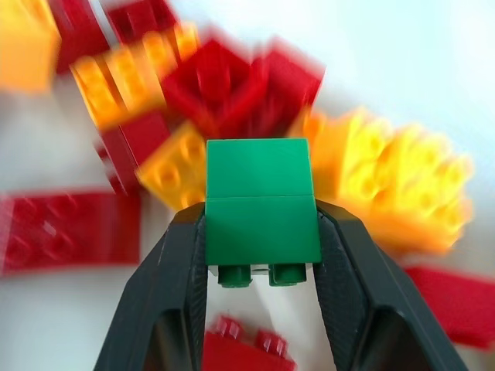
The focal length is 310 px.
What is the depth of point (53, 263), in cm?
11.1
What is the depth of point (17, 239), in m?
0.11
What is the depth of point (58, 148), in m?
0.15
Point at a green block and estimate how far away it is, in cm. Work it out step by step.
Pixel: (261, 207)
Endpoints: (205, 214), (316, 211)
Size in pixels = √((316 − 205)² + (214 − 211)²) = 111 px
Actual size ≈ 3.2 cm
Depth = focal length × actual size / size in pixels = 310 × 3.2 / 111 = 8.9 cm
